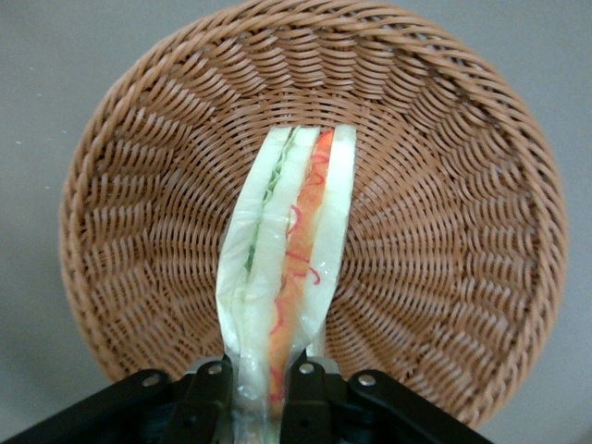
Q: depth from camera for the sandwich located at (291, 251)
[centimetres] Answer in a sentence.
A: Looking through the camera, the sandwich located at (291, 251) is about 14.9 cm away.
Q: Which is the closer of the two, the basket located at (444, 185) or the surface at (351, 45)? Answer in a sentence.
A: Measured from the camera, the closer of the basket located at (444, 185) and the surface at (351, 45) is the surface at (351, 45).
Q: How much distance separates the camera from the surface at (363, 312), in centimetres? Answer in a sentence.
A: From the viewpoint of this photo, the surface at (363, 312) is 25.4 cm away.
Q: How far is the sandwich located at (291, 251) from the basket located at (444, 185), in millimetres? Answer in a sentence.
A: The 3D distance between the sandwich located at (291, 251) and the basket located at (444, 185) comes to 136 mm.
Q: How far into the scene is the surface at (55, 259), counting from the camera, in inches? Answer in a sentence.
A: Along the camera's viewing axis, the surface at (55, 259) is 10.8 in out.
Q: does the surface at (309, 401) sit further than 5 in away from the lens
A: Nope
